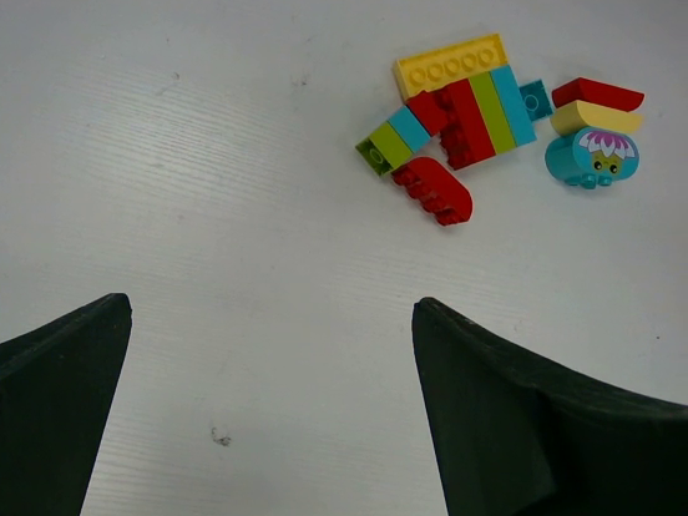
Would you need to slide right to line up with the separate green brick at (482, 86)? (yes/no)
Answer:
yes
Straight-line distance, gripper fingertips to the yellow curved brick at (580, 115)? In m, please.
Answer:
0.357 metres
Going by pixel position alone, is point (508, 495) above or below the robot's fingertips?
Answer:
below
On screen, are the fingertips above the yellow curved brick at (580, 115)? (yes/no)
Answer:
no
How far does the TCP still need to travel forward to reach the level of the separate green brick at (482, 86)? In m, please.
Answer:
0.247 metres
